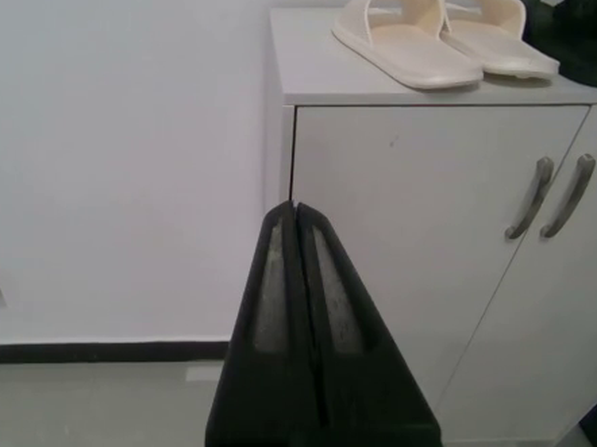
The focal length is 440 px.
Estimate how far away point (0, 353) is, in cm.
78.6
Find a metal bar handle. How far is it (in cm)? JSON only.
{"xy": [586, 162], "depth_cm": 31.9}
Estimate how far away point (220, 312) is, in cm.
75.7
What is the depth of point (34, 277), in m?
0.685
